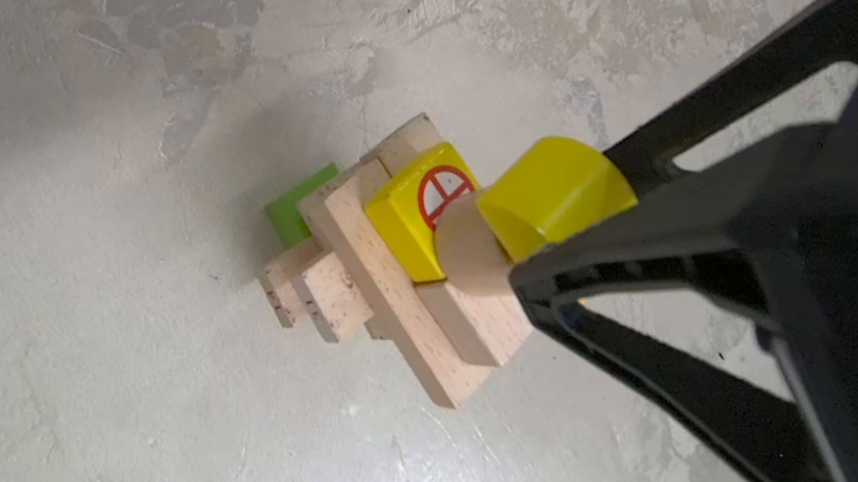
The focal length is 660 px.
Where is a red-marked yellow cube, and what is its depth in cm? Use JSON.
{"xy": [409, 203], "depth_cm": 19.5}
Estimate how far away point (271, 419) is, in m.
0.29
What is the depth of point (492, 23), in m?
0.38
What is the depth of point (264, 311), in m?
0.29
